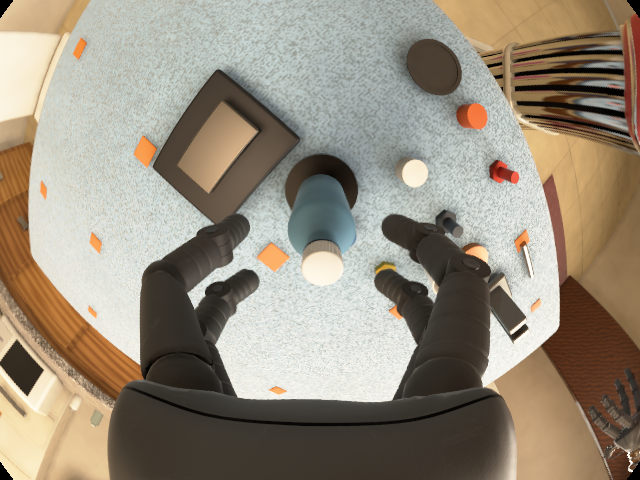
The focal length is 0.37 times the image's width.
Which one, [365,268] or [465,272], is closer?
[465,272]

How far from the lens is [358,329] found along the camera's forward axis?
1.357ft

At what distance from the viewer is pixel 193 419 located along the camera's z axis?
0.98 inches

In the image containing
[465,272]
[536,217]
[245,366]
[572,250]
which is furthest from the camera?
[572,250]

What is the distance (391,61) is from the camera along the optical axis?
22.0cm

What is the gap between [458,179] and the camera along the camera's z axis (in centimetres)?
28.6

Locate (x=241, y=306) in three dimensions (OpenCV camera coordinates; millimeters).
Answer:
(-139, 118, 388)

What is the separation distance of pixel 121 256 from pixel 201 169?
0.294 metres

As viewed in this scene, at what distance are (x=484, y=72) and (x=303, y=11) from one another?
25.6cm

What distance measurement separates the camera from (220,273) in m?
0.356

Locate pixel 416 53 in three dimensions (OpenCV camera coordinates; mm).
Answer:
(116, -225, 203)

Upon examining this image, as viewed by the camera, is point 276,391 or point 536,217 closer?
point 536,217

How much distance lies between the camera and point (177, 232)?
0.323 meters

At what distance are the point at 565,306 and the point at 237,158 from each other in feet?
8.734

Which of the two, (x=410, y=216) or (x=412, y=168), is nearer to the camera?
(x=412, y=168)

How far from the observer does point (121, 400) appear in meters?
0.023

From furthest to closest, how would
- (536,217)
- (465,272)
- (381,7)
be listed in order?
(536,217), (381,7), (465,272)

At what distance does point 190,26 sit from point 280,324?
1.650 feet

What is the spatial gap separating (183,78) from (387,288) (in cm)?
33.9

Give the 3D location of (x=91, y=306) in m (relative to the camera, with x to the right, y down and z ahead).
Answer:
(-0.652, 0.190, 0.423)

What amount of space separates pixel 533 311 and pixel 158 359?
2.419ft

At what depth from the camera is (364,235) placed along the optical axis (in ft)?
1.070

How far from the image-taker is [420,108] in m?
0.246
